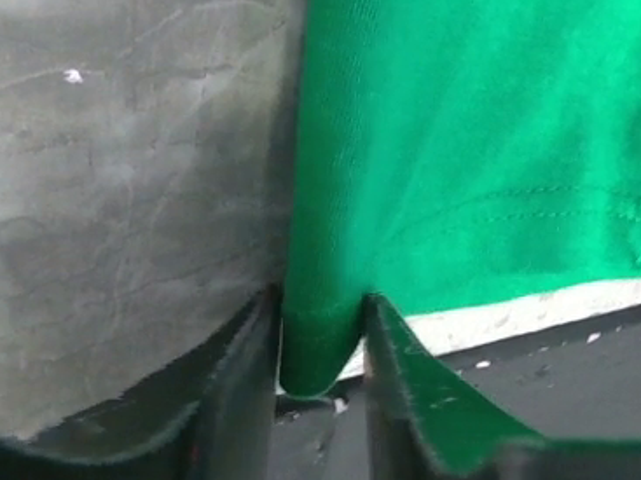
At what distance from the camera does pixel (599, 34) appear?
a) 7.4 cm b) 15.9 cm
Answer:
b) 15.9 cm
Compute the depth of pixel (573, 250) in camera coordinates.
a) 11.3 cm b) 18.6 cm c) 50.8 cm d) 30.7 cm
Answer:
b) 18.6 cm
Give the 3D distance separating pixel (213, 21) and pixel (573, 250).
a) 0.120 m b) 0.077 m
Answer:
a) 0.120 m
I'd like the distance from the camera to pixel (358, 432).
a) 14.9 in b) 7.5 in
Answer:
b) 7.5 in
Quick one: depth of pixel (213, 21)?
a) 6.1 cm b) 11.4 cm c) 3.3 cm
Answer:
b) 11.4 cm
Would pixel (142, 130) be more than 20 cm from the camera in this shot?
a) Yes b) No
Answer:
b) No
